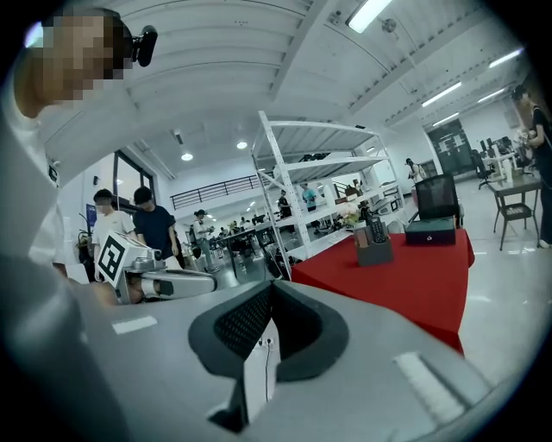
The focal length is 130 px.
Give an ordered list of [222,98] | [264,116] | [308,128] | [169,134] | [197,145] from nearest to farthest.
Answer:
[264,116], [308,128], [222,98], [169,134], [197,145]

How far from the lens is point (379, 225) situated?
19.40 inches

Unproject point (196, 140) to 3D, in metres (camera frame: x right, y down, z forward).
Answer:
(-2.917, -2.898, 4.102)

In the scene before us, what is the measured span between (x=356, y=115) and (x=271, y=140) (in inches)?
114.40

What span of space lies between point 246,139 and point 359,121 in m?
4.323

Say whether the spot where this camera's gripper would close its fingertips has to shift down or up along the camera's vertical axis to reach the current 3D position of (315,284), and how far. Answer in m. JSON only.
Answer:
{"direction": "down", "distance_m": 0.269}

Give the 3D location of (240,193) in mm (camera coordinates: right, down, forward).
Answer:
(-1690, -1178, 6452)

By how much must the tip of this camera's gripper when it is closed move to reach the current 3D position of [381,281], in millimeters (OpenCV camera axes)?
(395, 180, 256)

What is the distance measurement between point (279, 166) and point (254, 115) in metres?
1.428

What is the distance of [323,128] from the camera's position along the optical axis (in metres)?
1.197

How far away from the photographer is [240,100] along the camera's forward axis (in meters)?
1.431

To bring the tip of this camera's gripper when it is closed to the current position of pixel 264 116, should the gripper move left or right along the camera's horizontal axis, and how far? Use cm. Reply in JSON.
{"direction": "left", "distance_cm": 7.0}

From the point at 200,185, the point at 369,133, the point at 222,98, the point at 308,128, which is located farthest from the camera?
the point at 200,185

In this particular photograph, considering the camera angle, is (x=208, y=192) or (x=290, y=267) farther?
(x=208, y=192)

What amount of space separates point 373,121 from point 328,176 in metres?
2.804

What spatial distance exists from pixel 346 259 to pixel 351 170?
5.790 ft

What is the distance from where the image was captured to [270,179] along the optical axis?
1182 mm

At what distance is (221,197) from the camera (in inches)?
245.91

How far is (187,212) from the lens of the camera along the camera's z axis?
5.794 m

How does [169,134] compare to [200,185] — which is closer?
[169,134]

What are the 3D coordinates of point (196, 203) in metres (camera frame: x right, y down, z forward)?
(-3.841, -0.683, 5.936)

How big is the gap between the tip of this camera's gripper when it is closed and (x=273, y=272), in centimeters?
155.7

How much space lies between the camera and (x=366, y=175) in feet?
6.746

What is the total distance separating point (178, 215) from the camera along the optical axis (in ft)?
18.550

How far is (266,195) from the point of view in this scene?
4.873 ft

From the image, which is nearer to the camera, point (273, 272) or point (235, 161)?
point (273, 272)

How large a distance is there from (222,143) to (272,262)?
17.553 ft
